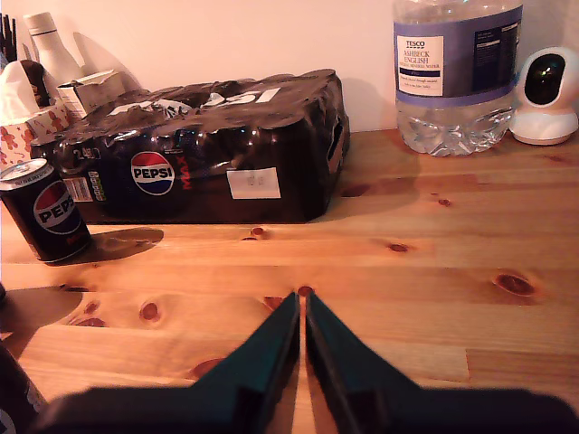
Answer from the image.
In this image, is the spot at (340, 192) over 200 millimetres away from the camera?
Yes

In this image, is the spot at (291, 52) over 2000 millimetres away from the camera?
No

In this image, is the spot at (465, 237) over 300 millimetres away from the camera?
Yes

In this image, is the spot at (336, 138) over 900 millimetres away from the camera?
No

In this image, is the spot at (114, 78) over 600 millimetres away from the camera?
Yes

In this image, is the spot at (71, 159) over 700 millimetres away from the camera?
No

